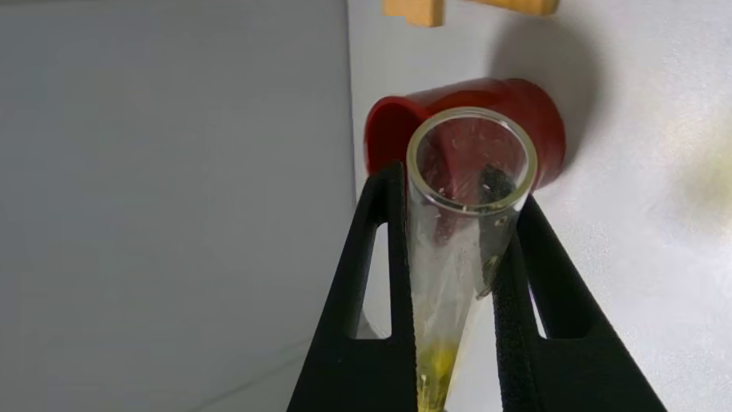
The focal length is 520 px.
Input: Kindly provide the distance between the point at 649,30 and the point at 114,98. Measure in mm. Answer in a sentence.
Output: The real-world distance between the point at 649,30 and the point at 114,98 is approximately 353 mm.
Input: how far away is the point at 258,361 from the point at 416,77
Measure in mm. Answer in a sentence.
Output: The direct distance between the point at 416,77 and the point at 258,361 works out to 371 mm.
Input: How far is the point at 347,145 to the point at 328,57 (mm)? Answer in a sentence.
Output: A straight line from the point at 347,145 to the point at 328,57 would be 93 mm long.
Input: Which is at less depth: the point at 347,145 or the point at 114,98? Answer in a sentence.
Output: Between the point at 347,145 and the point at 114,98, the lens is nearest to the point at 114,98.
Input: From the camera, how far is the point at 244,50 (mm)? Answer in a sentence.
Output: The camera's distance to the point at 244,50 comes out to 420 mm.
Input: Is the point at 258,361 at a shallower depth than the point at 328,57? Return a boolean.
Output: false
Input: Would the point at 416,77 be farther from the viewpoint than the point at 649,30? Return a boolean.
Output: true
